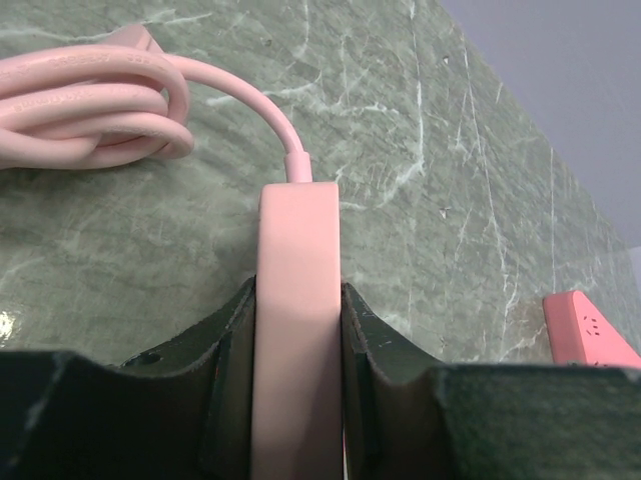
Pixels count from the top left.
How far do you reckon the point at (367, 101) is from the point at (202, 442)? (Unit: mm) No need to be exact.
258 mm.
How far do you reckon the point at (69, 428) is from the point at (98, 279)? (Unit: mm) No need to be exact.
110 mm.
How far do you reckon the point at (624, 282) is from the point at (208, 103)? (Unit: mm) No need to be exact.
738 mm.
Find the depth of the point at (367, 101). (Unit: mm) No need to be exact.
282 mm.
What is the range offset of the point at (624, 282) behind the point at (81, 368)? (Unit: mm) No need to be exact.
607 mm.
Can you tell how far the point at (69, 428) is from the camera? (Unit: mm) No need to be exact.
38 mm.
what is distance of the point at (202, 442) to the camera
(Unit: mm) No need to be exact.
71 mm.
